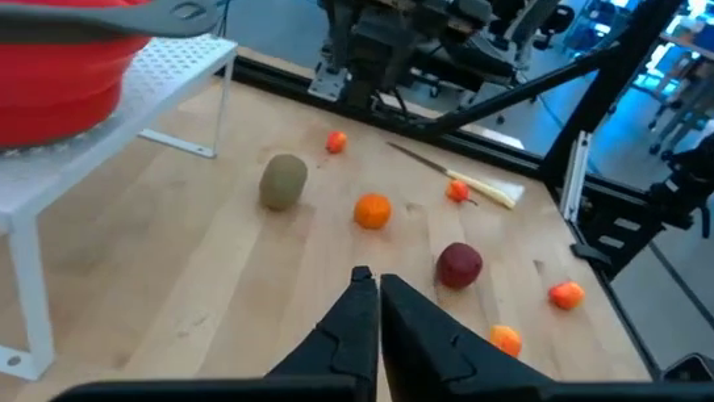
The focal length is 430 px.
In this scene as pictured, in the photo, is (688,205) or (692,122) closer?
(688,205)

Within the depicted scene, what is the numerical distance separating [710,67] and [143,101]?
563.8 cm

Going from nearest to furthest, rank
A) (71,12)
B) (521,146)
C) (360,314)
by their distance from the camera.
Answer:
(360,314), (71,12), (521,146)

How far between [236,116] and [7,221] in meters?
0.452

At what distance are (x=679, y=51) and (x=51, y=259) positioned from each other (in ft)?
19.352

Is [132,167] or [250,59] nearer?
[132,167]

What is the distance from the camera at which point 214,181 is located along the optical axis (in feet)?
1.537

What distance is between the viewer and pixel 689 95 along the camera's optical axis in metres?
4.517

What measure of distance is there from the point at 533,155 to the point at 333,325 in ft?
2.644

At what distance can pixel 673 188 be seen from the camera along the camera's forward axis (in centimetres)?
78.4

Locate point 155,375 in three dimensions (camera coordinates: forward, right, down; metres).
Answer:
(0.274, -0.135, 0.117)

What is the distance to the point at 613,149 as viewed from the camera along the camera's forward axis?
4.058 m

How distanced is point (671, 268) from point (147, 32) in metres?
3.216

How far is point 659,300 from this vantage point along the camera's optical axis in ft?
7.562

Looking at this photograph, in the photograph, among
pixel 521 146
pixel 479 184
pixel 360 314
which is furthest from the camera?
pixel 521 146

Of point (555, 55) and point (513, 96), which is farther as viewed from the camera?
point (555, 55)

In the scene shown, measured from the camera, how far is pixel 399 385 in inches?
3.33

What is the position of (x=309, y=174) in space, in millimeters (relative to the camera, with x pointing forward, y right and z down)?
(545, -61, -34)

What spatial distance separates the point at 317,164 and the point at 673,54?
18.340ft

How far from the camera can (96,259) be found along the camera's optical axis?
0.334m

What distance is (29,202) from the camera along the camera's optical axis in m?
0.186

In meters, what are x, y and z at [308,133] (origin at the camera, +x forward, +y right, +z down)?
(0.638, -0.074, -0.101)

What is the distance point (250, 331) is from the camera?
12.85 inches
